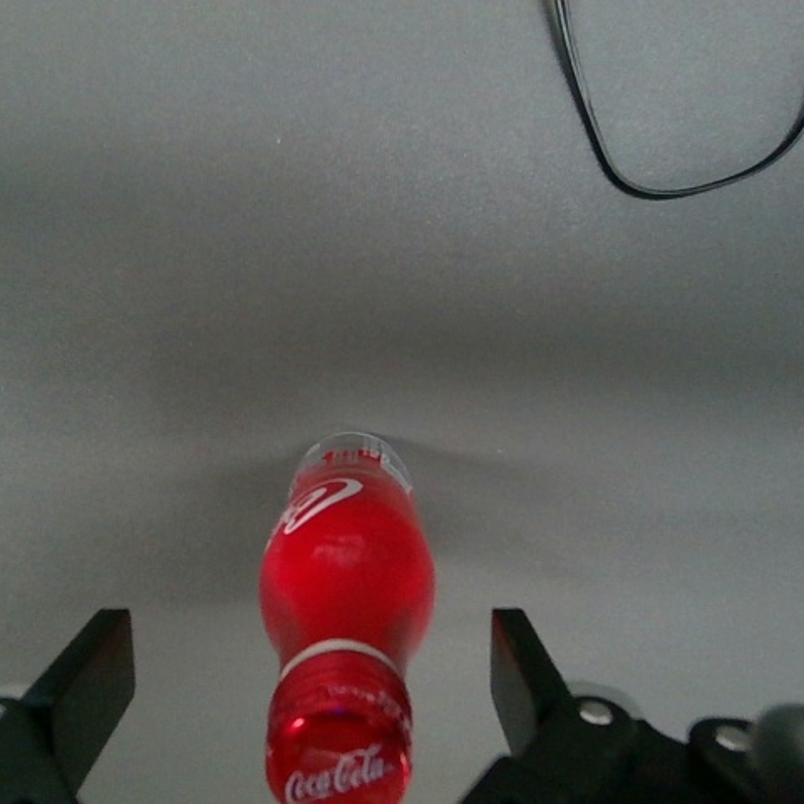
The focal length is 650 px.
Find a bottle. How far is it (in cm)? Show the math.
Position in the image: (345, 590)
Opposite edges: (263, 618), (427, 618)
Apparent span = 427 − 263 = 164 px
True span ≈ 4.3 cm
Distance = focal length × true span / apparent span = 650 × 4.3 / 164 = 17.0 cm
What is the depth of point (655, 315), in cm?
28.0
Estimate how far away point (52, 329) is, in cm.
28.5
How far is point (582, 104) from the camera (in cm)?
26.7
